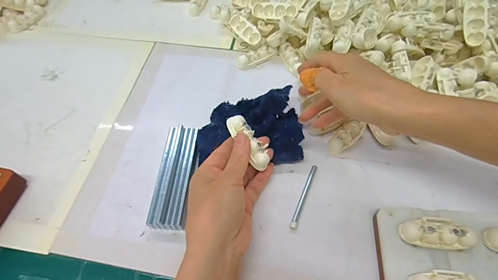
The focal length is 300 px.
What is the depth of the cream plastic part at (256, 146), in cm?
31.2
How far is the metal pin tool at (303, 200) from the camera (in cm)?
32.5
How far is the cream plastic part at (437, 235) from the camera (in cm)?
27.9
